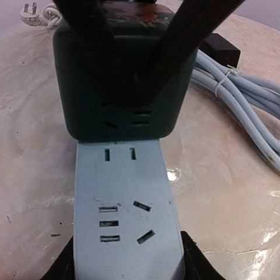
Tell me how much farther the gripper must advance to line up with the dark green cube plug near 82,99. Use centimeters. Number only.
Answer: 2.1
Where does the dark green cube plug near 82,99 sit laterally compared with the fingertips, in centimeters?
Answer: 2.0 left
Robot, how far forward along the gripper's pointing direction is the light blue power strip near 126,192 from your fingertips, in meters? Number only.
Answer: 0.007
